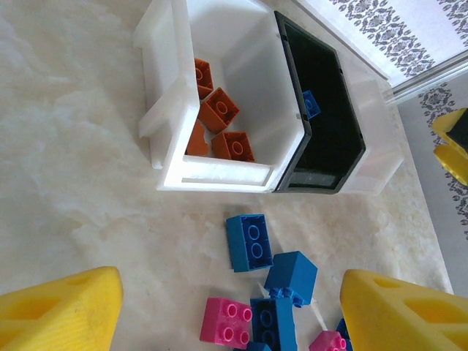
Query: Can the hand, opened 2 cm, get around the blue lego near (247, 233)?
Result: no
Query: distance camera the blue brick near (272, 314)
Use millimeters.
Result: 240
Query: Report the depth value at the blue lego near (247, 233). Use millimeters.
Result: 254
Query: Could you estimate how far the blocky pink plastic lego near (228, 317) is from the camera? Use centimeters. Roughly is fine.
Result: 21
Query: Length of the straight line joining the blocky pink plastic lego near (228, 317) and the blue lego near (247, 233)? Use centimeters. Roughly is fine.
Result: 7
